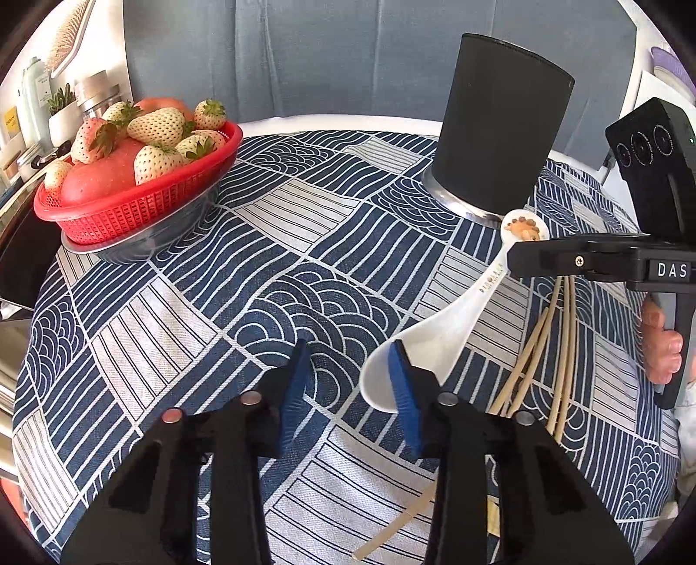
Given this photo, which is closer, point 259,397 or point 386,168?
point 259,397

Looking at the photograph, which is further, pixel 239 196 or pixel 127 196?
pixel 239 196

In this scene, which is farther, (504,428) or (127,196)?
(127,196)

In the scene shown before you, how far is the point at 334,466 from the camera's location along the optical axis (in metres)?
0.095

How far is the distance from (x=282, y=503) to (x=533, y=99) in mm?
282

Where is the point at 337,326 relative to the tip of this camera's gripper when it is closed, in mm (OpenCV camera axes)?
(-4, -12, 10)

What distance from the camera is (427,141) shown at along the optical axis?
33.3cm

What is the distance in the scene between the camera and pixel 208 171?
0.133 meters

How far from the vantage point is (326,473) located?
0.305 feet

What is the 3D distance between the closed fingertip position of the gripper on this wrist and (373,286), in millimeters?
47

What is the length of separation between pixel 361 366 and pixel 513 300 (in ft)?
0.386

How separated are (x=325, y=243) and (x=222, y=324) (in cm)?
8.6

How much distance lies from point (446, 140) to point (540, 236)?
13.0 cm

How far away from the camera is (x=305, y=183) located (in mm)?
229

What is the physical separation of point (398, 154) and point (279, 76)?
0.218 m

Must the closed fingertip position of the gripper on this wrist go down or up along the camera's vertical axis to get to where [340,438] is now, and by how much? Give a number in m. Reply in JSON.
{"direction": "down", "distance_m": 0.034}

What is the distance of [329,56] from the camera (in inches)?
11.10

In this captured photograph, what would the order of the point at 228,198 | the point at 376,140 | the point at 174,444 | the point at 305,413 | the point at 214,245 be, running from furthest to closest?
the point at 376,140
the point at 228,198
the point at 214,245
the point at 305,413
the point at 174,444

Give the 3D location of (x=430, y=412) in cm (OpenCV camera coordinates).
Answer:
(2.6, 3.9, 7.2)

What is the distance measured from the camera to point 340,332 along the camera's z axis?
138 mm

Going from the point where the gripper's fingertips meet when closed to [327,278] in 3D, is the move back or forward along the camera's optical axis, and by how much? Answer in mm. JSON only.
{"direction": "forward", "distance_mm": 30}

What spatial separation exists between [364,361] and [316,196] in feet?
0.478

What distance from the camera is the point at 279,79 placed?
29.8 centimetres

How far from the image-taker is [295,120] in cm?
34.8

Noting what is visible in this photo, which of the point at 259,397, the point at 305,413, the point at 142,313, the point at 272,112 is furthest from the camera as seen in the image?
the point at 272,112

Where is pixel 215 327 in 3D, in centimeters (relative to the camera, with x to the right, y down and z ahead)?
(-7.2, 2.4, 13.2)

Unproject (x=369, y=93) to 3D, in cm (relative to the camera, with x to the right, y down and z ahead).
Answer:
(3.5, -29.8, 34.2)
